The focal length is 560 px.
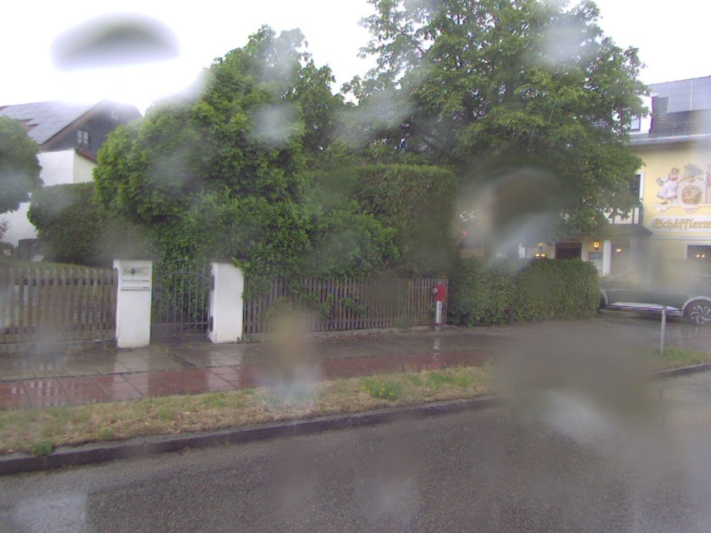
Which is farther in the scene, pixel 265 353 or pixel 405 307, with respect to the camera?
pixel 405 307

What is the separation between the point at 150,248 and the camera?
989 cm

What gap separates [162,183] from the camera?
8798 mm

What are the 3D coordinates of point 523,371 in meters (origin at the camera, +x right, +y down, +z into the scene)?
(2.27, 1.38, 7.90)

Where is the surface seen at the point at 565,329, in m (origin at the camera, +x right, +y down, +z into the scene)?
(4.81, 1.41, 13.44)

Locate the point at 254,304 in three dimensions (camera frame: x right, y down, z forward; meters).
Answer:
(-1.74, 0.63, 9.48)

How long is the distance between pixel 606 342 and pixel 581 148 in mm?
5726

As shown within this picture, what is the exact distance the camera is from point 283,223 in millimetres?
9602

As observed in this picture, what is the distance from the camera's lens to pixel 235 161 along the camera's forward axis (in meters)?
8.85

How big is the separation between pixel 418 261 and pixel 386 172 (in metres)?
1.94

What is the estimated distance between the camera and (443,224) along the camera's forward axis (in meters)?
12.5

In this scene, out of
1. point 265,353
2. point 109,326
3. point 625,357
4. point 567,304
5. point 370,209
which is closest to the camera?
point 109,326

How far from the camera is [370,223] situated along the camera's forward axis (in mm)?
11372

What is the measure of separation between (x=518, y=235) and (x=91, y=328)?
11.2 meters

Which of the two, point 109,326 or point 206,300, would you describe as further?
point 206,300

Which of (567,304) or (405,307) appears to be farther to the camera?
(567,304)

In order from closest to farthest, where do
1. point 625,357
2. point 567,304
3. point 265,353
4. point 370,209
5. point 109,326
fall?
point 109,326 → point 265,353 → point 625,357 → point 370,209 → point 567,304

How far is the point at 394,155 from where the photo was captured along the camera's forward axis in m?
13.9

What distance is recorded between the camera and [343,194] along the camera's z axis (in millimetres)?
11527

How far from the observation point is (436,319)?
12.4 metres

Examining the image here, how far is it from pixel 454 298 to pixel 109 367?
815 centimetres

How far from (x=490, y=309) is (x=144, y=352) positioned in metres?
8.60

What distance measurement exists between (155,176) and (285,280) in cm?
279
